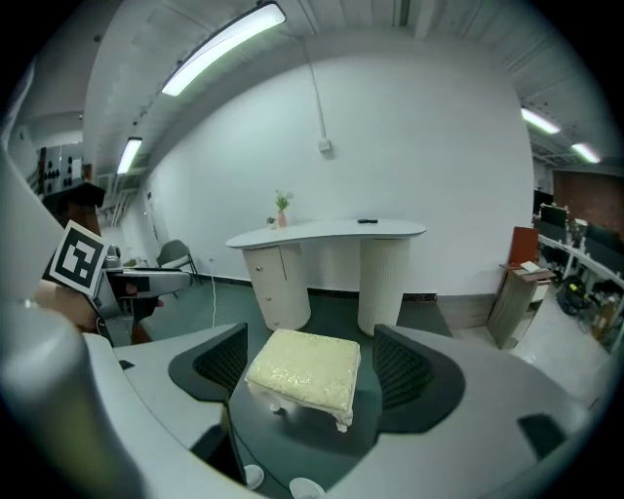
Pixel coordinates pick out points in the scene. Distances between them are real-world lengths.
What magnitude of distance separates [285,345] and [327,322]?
68.3 cm

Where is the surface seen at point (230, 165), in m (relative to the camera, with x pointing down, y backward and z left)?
(-0.904, -1.266, 0.793)

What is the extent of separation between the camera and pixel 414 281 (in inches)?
43.08

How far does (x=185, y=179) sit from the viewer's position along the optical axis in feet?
5.054

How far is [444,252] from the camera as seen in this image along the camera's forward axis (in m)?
0.933

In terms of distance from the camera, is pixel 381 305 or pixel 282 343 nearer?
pixel 282 343

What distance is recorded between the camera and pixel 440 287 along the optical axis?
1.025 meters

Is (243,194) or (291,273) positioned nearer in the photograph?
(291,273)

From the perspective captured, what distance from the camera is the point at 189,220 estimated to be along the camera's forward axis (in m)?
1.766

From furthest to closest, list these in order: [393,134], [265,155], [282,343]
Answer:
[265,155]
[393,134]
[282,343]

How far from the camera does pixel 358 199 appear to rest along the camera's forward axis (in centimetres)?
103.6

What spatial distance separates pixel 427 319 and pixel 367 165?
127.1 centimetres

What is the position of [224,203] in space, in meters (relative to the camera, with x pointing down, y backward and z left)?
(-0.557, -1.448, 0.922)

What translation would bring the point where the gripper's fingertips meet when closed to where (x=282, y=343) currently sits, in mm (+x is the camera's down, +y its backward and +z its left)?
(300, -413, 95)

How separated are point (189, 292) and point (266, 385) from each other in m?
2.101

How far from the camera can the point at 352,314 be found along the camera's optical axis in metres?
1.150

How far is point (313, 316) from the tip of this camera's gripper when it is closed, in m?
1.196

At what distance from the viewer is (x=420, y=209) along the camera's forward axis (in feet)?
2.961

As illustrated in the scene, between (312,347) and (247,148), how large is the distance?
1608 mm

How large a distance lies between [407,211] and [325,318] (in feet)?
3.457

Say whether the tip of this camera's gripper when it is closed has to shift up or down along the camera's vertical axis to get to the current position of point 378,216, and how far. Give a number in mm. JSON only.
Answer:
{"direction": "up", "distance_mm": 331}

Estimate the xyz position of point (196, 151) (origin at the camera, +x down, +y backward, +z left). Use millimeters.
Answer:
(-1265, -1335, 1383)

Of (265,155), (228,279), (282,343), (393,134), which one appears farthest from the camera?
(228,279)

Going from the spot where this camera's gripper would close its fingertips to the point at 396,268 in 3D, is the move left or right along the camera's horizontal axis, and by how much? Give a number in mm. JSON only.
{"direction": "right", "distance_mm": 463}

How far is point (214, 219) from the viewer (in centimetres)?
158.3

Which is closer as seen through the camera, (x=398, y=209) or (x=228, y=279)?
(x=398, y=209)

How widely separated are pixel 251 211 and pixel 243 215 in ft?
0.384
